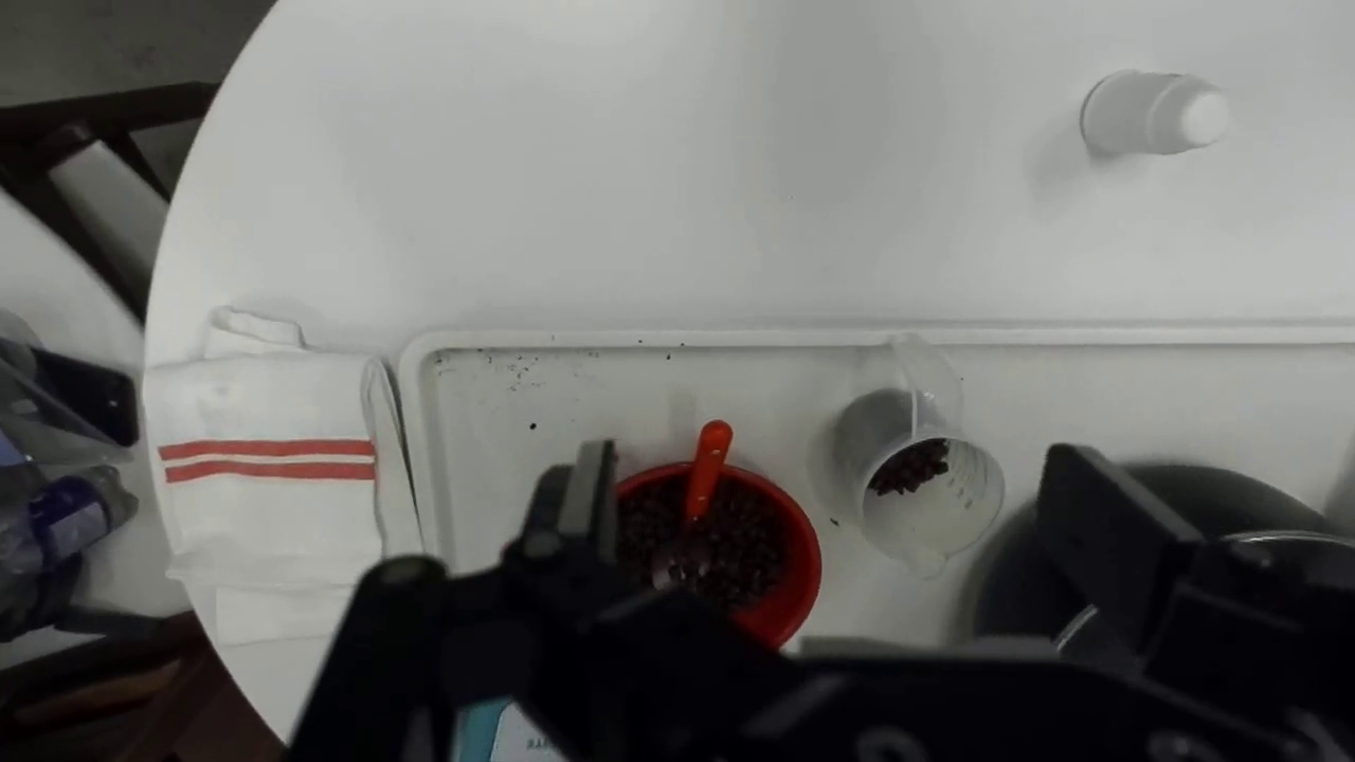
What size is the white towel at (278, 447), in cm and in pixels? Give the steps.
True span ≈ 20.8 cm
Edge pixels: (259, 317), (306, 636)
Apparent span = √((306 - 259)² + (636 - 317)²) = 322 px
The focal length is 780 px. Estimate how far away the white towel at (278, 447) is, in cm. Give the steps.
Distance from the camera = focal length × true span / apparent span = 780 × 20.8 / 322 = 50.4 cm
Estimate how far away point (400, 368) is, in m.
0.460
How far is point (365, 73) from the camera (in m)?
0.426
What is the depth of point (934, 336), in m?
0.478
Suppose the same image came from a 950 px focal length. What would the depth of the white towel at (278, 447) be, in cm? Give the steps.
Distance from the camera = focal length × true span / apparent span = 950 × 20.8 / 322 = 61.4 cm
